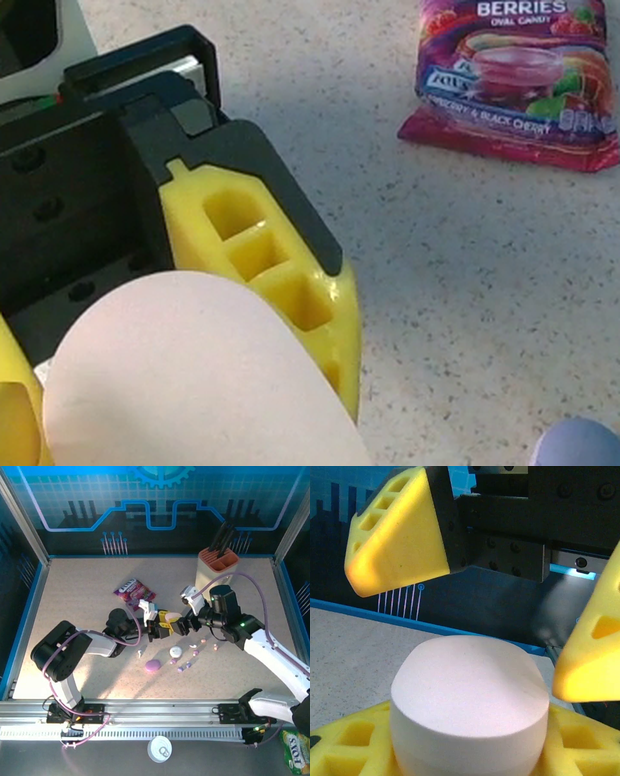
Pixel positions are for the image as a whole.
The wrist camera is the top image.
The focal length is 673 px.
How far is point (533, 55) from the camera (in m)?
0.395
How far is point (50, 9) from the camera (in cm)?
10.7
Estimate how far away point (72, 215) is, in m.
0.150
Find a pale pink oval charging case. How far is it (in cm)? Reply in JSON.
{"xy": [213, 427], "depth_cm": 9.6}
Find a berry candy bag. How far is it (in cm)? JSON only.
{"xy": [511, 67], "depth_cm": 39.4}
